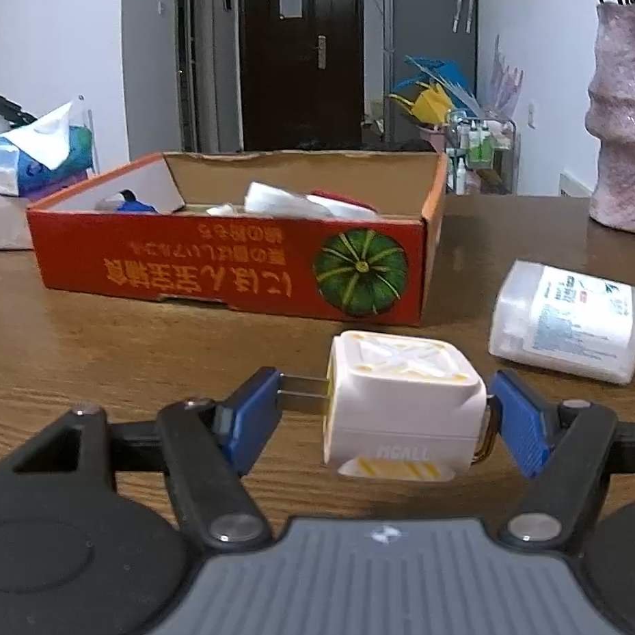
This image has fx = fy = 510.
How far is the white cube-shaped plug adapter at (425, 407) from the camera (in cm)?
12.2
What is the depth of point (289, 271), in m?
0.323
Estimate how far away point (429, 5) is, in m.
2.765
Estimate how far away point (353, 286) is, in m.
0.320
